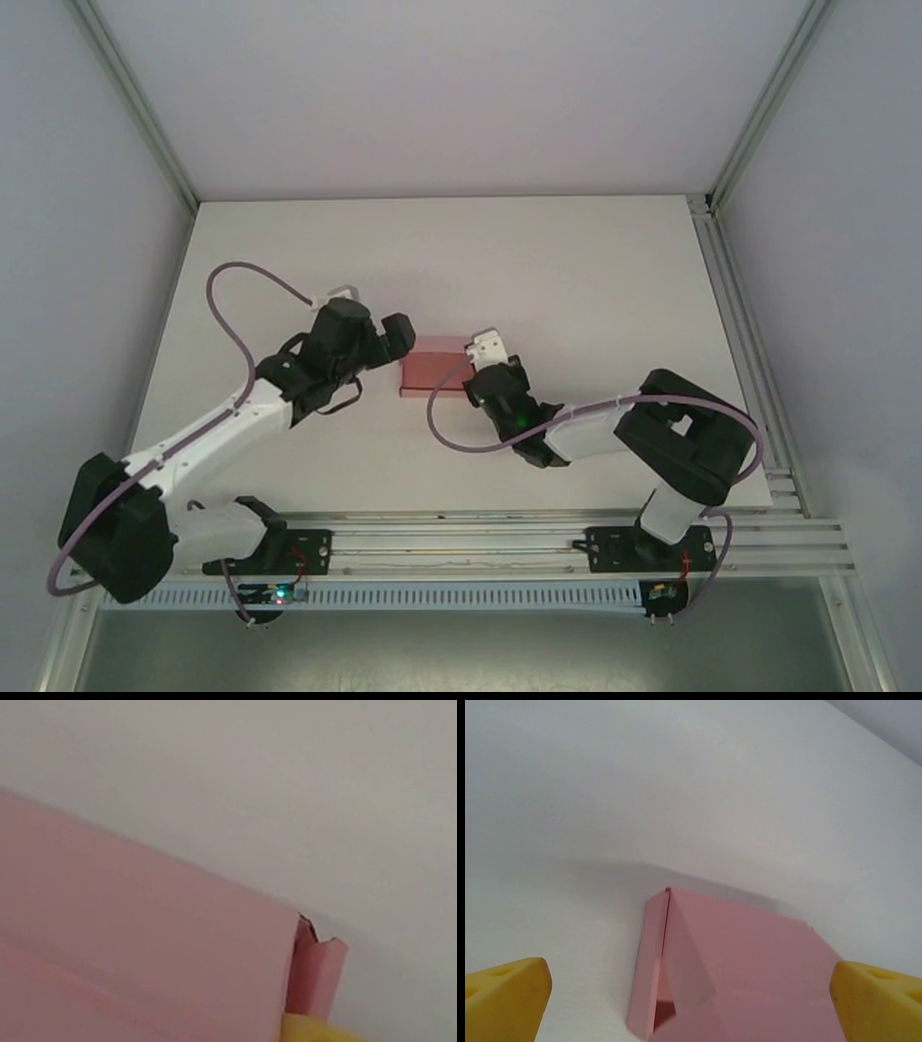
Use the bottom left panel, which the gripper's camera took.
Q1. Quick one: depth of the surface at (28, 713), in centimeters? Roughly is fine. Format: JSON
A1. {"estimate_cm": 23}

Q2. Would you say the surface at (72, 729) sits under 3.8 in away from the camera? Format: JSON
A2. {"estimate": false}

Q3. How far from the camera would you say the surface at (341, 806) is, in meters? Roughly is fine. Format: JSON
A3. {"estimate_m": 0.22}

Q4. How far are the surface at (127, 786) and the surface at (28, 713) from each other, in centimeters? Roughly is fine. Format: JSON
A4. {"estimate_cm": 5}

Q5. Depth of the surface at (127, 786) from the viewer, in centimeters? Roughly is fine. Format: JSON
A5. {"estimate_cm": 21}

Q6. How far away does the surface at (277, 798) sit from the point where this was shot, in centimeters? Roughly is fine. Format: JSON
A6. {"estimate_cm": 22}

